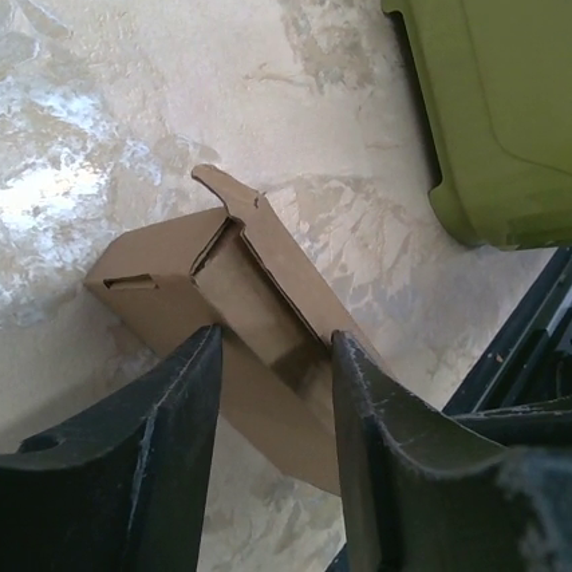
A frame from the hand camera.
Only counting the approach direction, the green bin located at [568, 46] is forward of the fingertip plane by 0.189 m.
With respect to the gripper tips, the lateral displacement of the green bin located at [568, 46] is 0.152 m to the right.
Measured left/right from the fingertips, the thin brown cardboard paper box located at [225, 267] sits 0.012 m to the left.
